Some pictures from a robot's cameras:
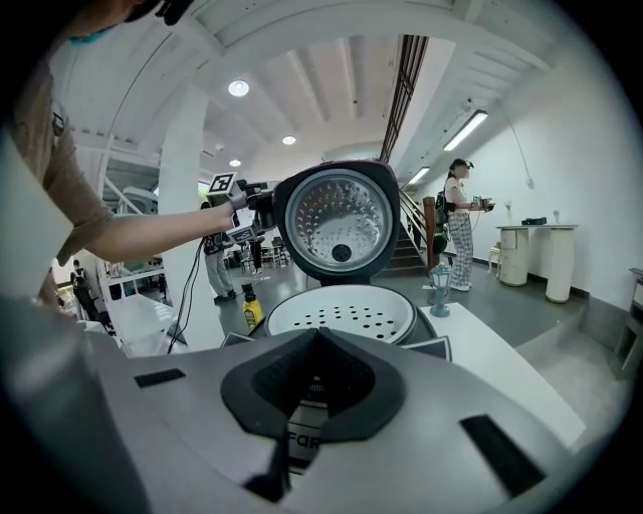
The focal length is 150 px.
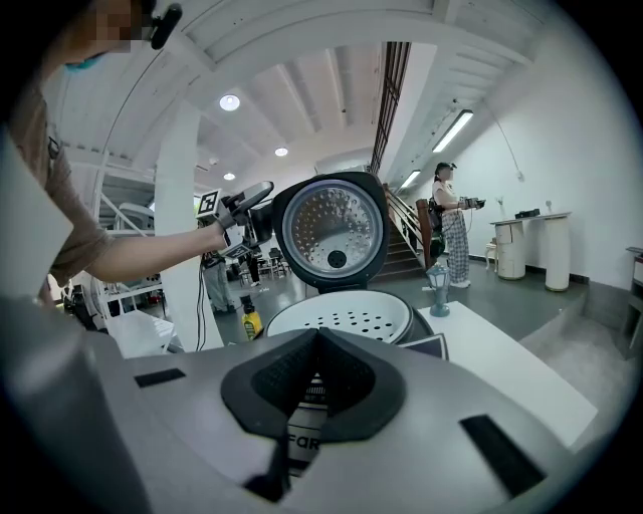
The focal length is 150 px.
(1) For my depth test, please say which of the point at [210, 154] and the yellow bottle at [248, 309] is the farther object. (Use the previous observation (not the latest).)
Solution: the point at [210, 154]
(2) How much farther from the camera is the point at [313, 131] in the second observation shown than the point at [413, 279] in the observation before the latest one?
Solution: 3.89 meters
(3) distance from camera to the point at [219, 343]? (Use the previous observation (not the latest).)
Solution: approx. 1.05 meters
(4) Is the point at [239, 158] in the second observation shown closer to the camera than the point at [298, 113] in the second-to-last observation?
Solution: nope
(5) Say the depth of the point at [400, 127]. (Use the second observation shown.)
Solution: approx. 1.93 meters
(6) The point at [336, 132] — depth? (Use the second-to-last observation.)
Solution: approx. 5.96 meters
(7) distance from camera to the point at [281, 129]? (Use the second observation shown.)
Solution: approx. 5.48 meters
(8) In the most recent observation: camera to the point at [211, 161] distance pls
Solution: approx. 5.61 meters
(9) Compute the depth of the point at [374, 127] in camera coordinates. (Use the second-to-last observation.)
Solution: approx. 5.56 meters
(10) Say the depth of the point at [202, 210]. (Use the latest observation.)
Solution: approx. 0.28 meters
